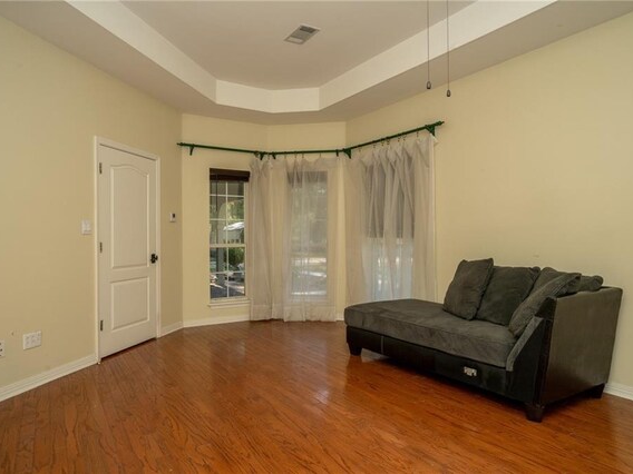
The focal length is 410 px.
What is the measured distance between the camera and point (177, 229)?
4948 millimetres

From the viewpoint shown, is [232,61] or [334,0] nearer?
[334,0]

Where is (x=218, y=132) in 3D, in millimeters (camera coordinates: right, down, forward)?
(-1279, -1365, 5300)

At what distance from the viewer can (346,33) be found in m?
3.74

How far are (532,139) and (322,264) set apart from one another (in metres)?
2.86

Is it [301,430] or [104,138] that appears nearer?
[301,430]

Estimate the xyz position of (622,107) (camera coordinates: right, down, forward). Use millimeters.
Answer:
(2151, -914, 2902)

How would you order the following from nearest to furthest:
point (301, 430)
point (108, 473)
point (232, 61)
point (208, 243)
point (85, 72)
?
point (108, 473) < point (301, 430) < point (85, 72) < point (232, 61) < point (208, 243)

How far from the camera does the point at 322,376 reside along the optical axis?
3.28 m

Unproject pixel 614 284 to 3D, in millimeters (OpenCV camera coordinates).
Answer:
(2117, 336, 2931)

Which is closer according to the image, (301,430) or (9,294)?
(301,430)

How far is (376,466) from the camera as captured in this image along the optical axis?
79.4 inches

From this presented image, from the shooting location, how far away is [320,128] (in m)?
5.56

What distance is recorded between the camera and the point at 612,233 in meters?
2.95

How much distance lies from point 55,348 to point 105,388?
0.62 m

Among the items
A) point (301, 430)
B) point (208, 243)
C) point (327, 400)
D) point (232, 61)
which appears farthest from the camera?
point (208, 243)

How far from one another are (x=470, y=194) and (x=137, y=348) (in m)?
3.65

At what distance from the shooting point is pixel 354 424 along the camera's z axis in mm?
2462

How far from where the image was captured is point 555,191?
10.7 ft

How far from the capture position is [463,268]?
3637 mm

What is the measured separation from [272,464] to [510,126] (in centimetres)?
325

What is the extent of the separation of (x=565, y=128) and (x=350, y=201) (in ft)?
8.44

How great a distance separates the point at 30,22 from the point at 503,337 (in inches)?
156
